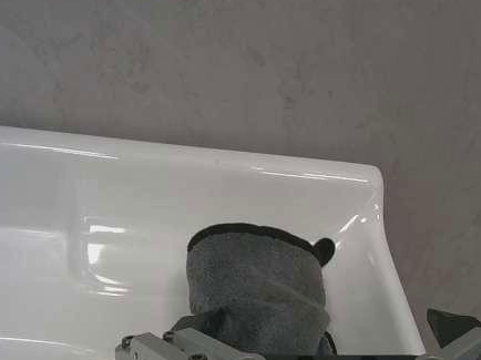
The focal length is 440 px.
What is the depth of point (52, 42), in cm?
26.4
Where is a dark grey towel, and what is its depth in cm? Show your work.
Position in the image: (255, 276)
Edge pixels: (187, 278), (324, 299)
Size in the image = √((324 − 187)² + (299 − 278)²) = 139 px
Actual size ≈ 8.0 cm
Depth = focal length × actual size ÷ size in the image = 440 × 8.0 ÷ 139 = 25.3 cm
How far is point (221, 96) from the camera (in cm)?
30.0
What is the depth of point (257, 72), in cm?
29.3
